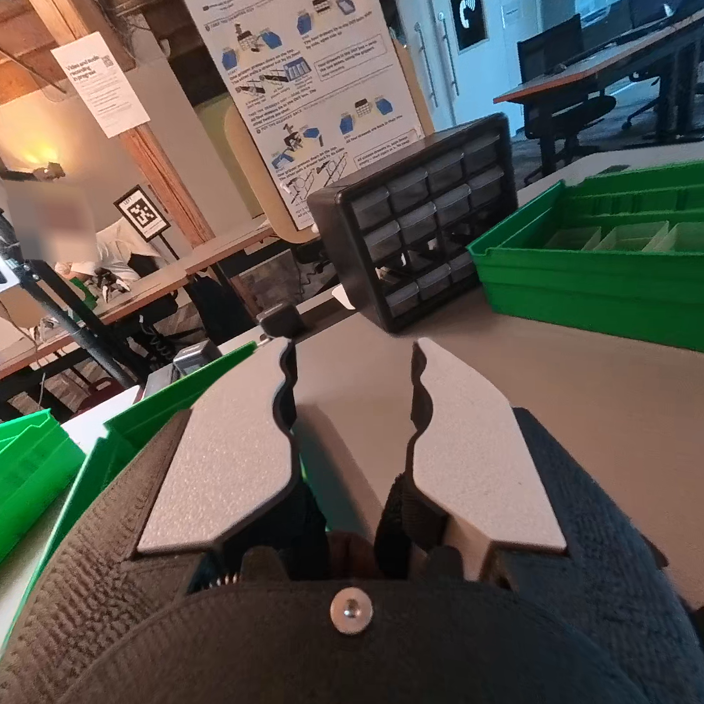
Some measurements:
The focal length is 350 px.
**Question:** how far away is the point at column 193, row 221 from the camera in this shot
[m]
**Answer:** 2.574 meters

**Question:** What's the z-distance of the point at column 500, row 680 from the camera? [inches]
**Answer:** 1.6 inches

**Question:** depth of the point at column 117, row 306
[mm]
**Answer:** 1803 millimeters

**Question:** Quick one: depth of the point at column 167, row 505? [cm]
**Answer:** 6.7 centimeters

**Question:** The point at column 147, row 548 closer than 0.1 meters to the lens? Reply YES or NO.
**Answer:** YES

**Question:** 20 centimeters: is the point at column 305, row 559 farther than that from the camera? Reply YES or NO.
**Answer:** YES

